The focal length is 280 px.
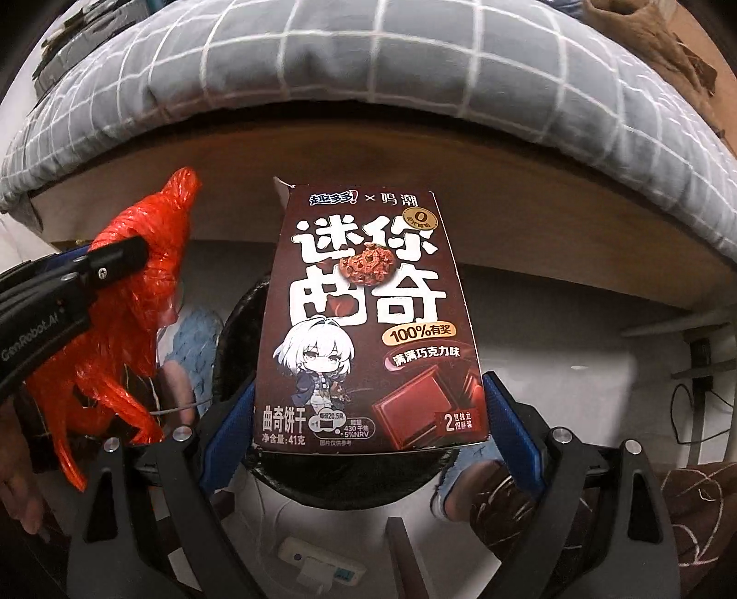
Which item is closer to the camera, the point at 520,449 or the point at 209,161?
the point at 520,449

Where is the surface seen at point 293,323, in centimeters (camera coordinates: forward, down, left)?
(11.4, 0.9, 3.3)

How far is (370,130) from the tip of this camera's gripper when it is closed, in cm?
15.0

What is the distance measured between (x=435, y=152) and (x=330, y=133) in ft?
0.237

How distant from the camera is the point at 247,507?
1.413 ft

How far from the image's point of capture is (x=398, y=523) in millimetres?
406

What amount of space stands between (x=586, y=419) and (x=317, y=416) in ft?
2.281

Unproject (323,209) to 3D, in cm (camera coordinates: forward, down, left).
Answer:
(15.2, -5.1, 2.9)

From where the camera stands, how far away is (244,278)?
1.873 feet

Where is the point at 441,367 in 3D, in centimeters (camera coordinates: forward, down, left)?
(10.8, 2.6, -2.6)

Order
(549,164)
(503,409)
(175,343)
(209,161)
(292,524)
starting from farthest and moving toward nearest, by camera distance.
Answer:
1. (175,343)
2. (292,524)
3. (209,161)
4. (549,164)
5. (503,409)

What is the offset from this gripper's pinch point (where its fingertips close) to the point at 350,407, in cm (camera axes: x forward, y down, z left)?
(-3.2, 0.2, 1.0)

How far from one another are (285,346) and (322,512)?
0.519 m

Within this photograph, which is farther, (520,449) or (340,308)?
(340,308)

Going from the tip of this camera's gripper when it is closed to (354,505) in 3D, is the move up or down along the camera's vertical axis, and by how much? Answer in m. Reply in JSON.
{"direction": "down", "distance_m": 0.163}

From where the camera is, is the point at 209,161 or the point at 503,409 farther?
the point at 209,161

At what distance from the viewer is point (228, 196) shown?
234mm

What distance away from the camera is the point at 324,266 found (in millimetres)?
130

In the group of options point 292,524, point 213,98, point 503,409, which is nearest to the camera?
point 503,409

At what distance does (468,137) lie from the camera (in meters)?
0.156

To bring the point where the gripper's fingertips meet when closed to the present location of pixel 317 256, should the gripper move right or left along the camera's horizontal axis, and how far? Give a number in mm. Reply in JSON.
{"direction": "left", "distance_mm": 29}

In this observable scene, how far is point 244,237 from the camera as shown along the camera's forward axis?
31.3 cm

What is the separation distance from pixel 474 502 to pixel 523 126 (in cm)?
49.0

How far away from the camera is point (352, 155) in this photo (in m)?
0.185

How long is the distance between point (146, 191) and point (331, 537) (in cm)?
64.3

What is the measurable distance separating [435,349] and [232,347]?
0.254 meters

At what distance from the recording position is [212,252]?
589mm
